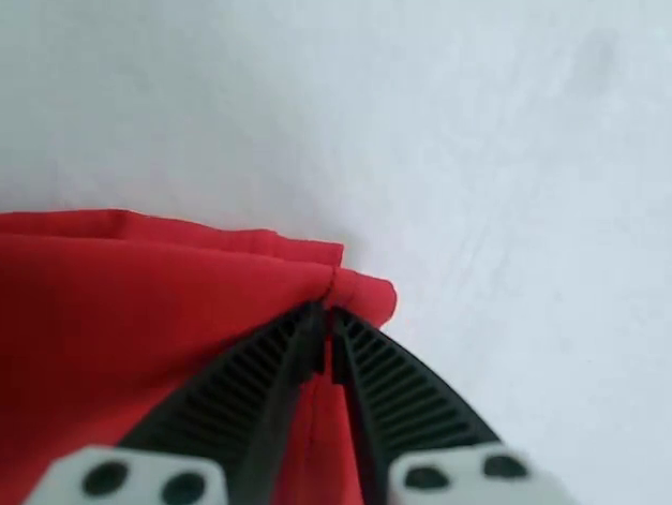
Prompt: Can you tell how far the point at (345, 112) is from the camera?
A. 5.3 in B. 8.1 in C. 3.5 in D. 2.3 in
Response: A

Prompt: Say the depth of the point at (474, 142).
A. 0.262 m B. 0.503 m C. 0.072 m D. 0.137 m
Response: D

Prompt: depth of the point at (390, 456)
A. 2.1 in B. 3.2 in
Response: B

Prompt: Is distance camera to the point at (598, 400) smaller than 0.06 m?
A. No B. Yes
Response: A

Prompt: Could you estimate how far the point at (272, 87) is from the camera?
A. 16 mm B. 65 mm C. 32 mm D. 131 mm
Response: D

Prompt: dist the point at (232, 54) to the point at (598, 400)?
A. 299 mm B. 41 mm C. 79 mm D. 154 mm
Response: D

